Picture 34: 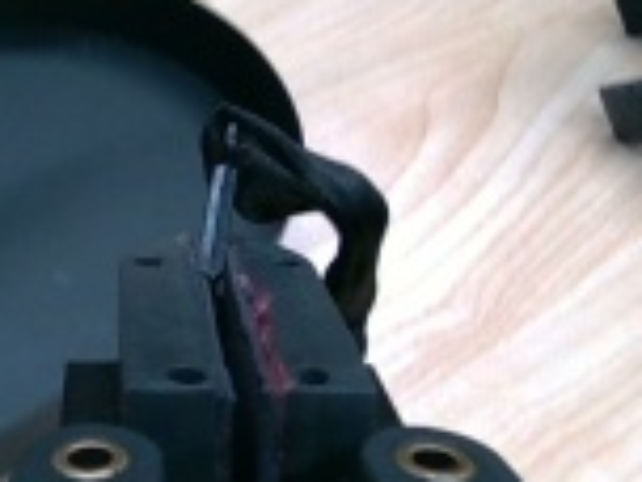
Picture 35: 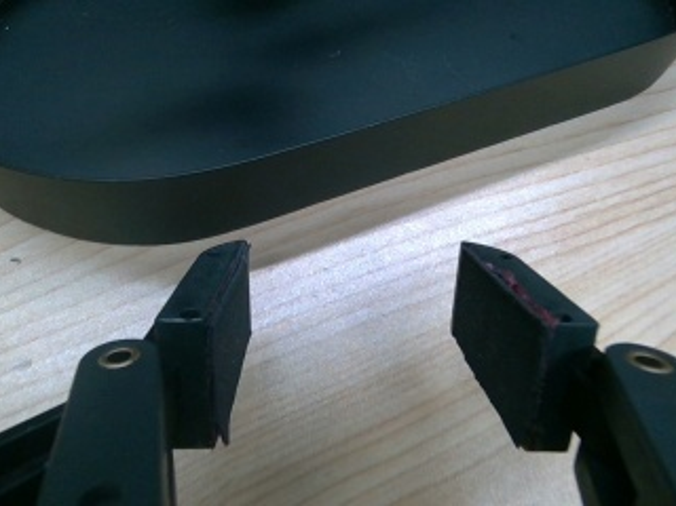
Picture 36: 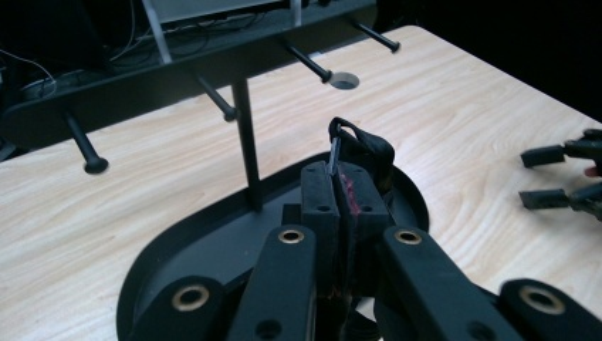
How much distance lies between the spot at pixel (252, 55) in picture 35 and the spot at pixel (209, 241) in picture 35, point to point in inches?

The distance is about 3.1 in.

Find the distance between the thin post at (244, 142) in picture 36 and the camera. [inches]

I'd say 9.8 in.

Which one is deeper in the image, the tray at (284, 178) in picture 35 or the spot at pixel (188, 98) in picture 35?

The spot at pixel (188, 98) in picture 35 is further.

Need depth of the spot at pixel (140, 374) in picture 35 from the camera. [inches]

Estimated at 2.4 in.

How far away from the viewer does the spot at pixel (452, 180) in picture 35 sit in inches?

Approximately 5.9 in.

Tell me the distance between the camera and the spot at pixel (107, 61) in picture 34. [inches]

The camera is 12.6 in from the spot at pixel (107, 61) in picture 34.

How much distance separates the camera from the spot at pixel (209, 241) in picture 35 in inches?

5.1 in from the camera.

